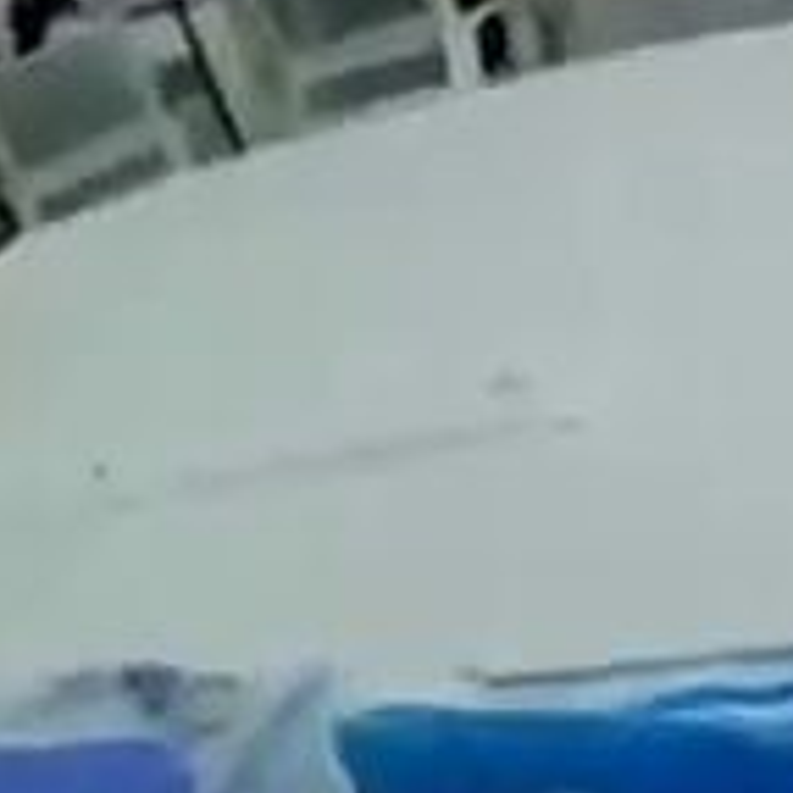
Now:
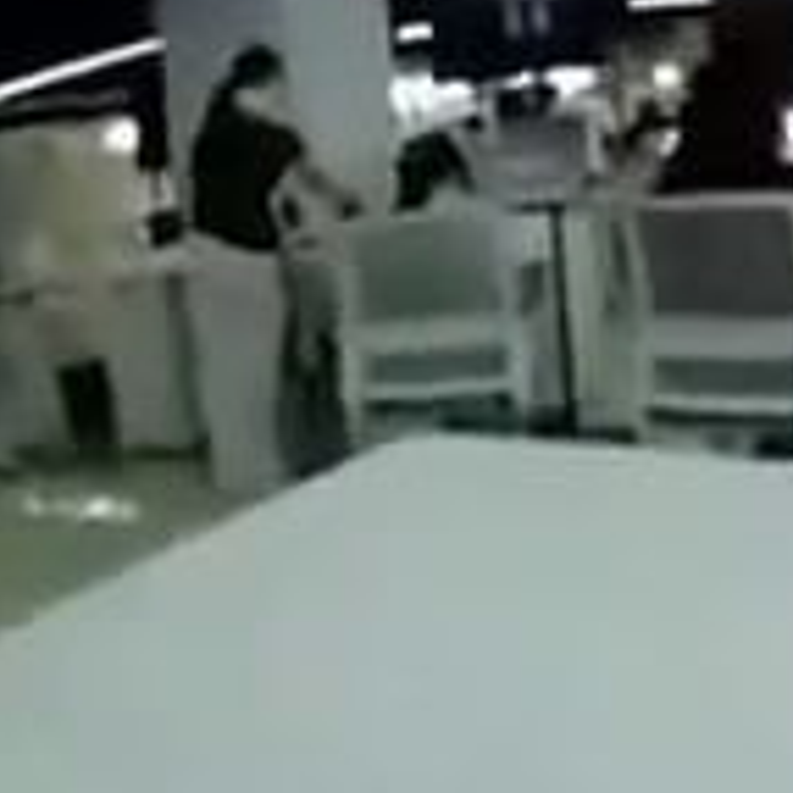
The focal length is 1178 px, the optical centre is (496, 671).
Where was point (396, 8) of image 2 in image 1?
out of view
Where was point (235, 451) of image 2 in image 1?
out of view
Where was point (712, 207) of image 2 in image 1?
out of view
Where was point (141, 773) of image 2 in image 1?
out of view
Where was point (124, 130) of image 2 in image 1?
out of view
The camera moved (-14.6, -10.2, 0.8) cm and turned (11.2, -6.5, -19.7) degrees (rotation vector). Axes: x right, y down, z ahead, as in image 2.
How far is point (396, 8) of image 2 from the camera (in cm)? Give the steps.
In image 1: out of view, so can't triangulate
Estimated depth ≈ 523.4 cm
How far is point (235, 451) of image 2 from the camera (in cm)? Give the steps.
In image 1: out of view, so can't triangulate
Estimated depth ≈ 374.3 cm
